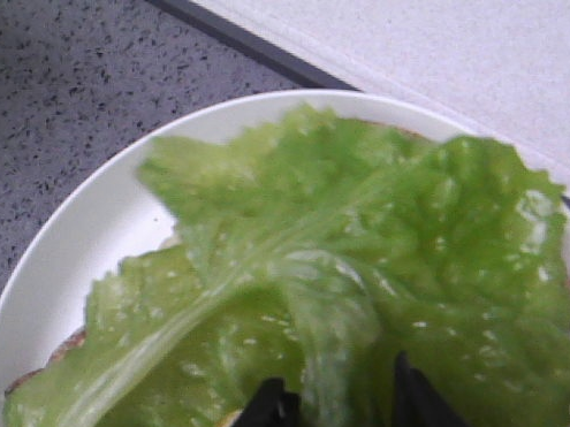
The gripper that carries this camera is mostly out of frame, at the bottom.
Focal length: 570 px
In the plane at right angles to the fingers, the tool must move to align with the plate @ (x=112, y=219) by 7.6 cm left and 1.8 cm up.
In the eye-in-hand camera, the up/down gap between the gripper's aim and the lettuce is 2.8 cm up.
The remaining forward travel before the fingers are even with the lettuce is 3.0 cm.
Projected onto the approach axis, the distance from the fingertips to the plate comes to 8.2 cm.
